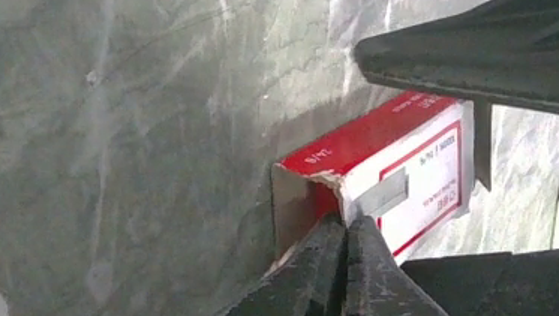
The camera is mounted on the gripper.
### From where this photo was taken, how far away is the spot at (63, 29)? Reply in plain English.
It's roughly 100 mm from the lens.

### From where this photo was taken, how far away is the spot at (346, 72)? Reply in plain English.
It's roughly 159 mm from the lens.

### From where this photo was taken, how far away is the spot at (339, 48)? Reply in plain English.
It's roughly 154 mm from the lens.

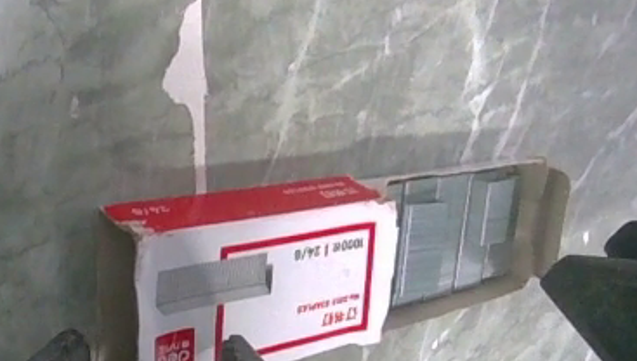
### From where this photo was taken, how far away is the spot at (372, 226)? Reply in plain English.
It's roughly 175 mm from the lens.

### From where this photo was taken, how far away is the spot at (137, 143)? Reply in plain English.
It's roughly 149 mm from the lens.

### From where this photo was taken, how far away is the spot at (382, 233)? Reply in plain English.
It's roughly 178 mm from the lens.

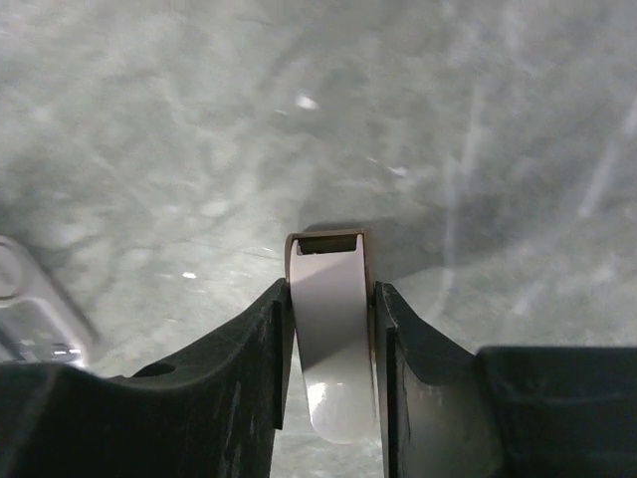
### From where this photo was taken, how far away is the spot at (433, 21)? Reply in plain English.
It's roughly 117 mm from the lens.

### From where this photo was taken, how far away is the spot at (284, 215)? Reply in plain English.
It's roughly 151 mm from the lens.

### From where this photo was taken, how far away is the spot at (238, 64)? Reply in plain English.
It's roughly 129 mm from the lens.

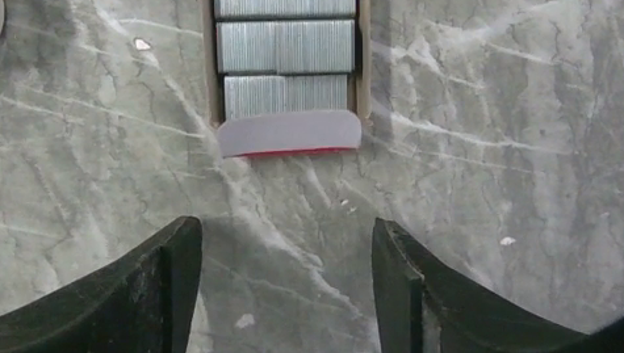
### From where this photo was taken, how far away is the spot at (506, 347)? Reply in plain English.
It's roughly 63 mm from the lens.

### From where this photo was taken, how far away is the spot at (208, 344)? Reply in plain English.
It's roughly 159 mm from the lens.

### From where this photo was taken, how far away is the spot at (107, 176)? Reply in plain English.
It's roughly 151 mm from the lens.

